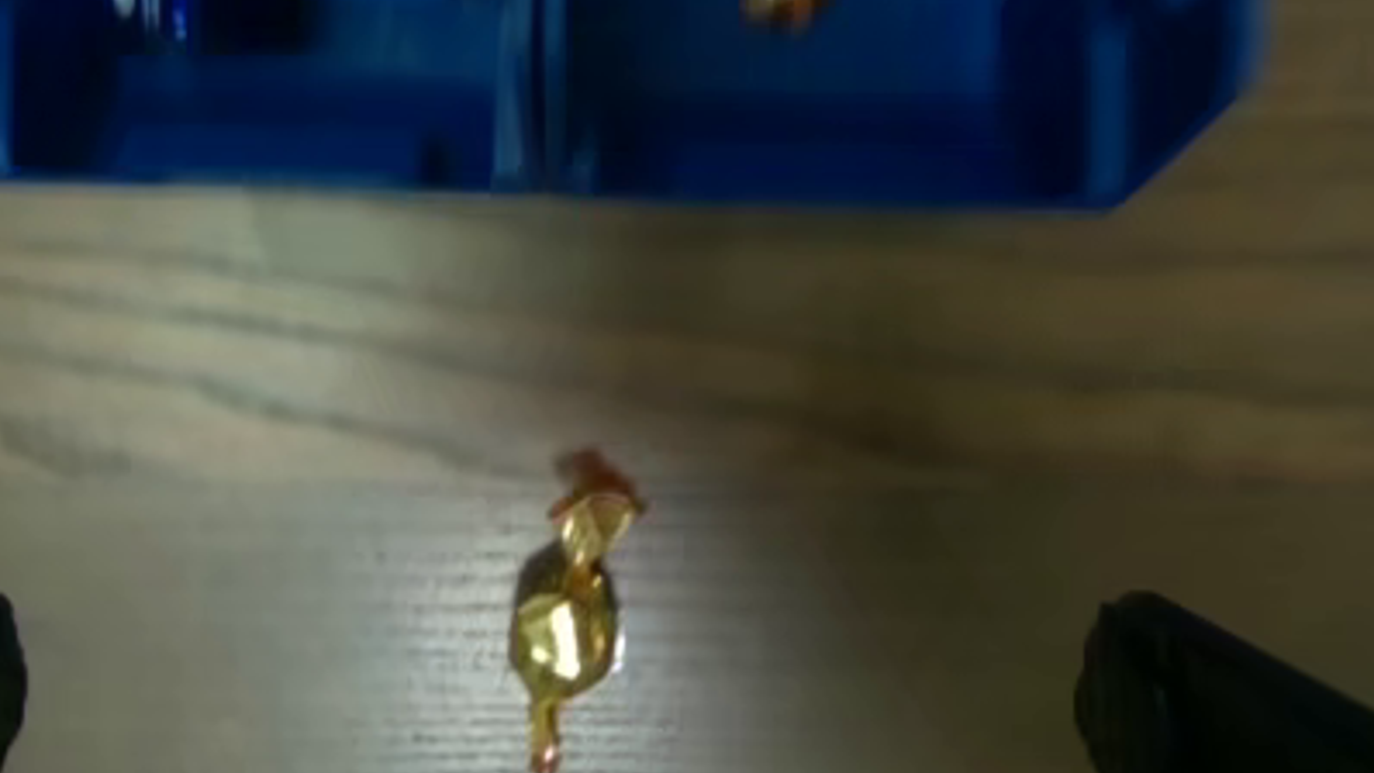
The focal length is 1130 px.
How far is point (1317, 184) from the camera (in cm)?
24.0
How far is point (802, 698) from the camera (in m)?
0.239
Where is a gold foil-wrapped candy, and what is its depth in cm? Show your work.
Location: (560, 598)
Edges: (516, 609), (618, 626)
Apparent size = √((618 - 516)² + (626 - 609)²) = 103 px
Real size ≈ 2.1 cm
Depth = focal length · real size / apparent size = 1130 · 2.1 / 103 = 23.0 cm
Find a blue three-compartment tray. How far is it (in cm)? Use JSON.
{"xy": [1023, 60], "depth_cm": 22.2}
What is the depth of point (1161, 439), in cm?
23.9
